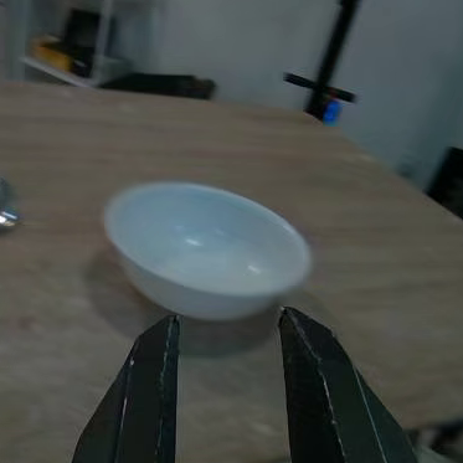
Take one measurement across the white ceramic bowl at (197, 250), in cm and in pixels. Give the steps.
Physical size ~ 13.2 cm
Endpoints: (106, 220), (298, 284)
Apparent size = sqrt((298 - 106)**2 + (284 - 220)**2) = 202 px
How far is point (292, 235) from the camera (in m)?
0.395
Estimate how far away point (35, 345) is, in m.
0.287
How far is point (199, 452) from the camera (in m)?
0.252
